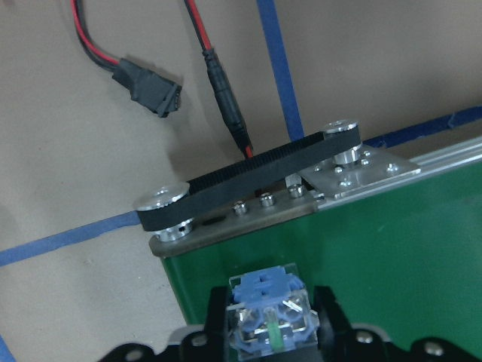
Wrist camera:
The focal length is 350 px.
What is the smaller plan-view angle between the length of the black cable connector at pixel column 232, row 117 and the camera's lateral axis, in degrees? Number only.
68
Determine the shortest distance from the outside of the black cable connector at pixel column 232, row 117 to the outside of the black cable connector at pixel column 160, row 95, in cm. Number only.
1.8
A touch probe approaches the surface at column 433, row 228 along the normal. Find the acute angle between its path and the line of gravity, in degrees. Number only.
1
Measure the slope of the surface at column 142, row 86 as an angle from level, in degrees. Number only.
5
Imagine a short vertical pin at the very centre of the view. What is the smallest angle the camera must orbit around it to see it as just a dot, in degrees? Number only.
18
